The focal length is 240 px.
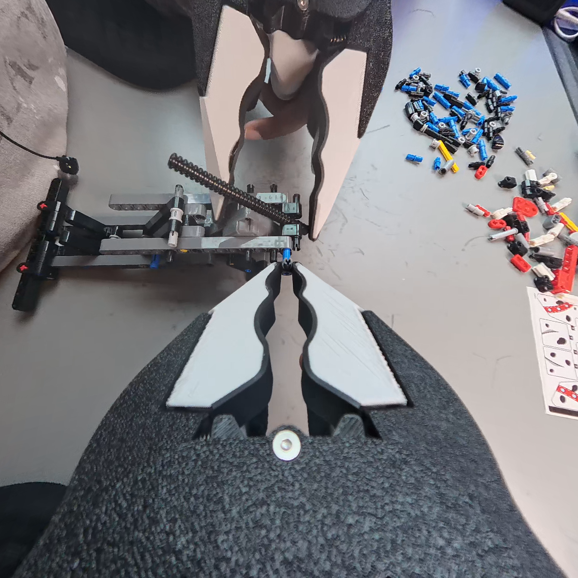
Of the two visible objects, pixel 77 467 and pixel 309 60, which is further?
pixel 309 60

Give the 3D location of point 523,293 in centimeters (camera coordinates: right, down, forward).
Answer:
(21.2, 0.4, 22.0)

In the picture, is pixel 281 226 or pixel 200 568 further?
pixel 281 226

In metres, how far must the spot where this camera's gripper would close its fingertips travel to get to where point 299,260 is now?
0.05

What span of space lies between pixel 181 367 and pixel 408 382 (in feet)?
0.22

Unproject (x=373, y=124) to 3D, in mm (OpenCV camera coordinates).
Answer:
(90, -176, 259)

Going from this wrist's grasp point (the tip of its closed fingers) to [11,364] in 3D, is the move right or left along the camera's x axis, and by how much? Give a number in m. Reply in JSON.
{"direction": "left", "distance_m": 0.182}

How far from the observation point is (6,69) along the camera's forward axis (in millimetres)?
157

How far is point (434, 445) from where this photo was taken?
0.182ft

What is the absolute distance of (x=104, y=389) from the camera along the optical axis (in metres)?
0.16

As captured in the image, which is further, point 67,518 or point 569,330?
point 569,330

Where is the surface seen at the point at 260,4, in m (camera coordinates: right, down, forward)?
(-0.014, -0.146, 0.124)

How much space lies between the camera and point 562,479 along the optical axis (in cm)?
17.8

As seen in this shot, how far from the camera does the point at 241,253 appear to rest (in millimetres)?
157

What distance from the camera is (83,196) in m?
0.20

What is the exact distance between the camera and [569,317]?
218mm

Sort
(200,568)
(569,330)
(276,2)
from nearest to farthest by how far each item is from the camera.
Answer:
(200,568) < (276,2) < (569,330)

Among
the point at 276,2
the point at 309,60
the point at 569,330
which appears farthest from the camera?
the point at 569,330

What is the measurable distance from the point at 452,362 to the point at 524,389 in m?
0.06

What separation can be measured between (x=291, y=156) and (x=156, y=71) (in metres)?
0.15

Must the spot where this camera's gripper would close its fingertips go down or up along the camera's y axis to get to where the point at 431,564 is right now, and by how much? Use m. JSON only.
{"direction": "down", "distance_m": 0.057}

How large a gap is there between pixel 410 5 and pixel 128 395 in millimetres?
533

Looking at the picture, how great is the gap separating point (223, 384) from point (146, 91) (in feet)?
0.99

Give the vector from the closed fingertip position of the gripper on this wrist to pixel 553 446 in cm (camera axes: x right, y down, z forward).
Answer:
(20.1, 13.4, 3.2)

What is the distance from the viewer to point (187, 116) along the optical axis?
0.767 ft

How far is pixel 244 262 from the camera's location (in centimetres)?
16.4

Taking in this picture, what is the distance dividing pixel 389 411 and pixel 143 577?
56 mm
